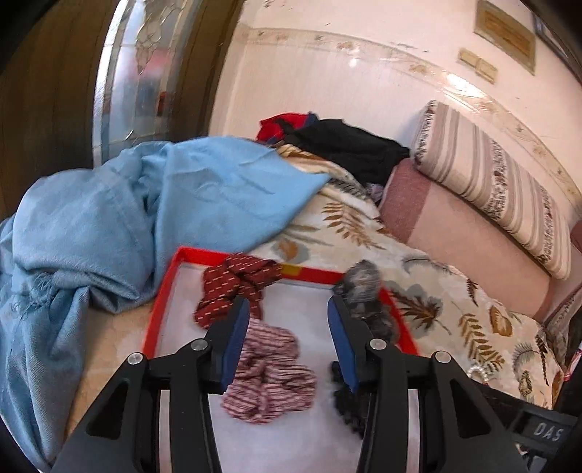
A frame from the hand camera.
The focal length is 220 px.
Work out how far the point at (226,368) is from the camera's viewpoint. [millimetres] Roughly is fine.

70 millimeters

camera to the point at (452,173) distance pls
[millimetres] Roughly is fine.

418 millimeters

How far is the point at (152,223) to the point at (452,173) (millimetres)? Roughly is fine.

606 millimeters

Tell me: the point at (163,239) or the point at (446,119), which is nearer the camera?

The point at (163,239)

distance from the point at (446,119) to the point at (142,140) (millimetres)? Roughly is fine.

1056 millimeters

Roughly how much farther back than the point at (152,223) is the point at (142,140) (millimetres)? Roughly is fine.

451 millimeters

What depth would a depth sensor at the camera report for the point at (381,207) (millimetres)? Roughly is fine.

590 millimeters

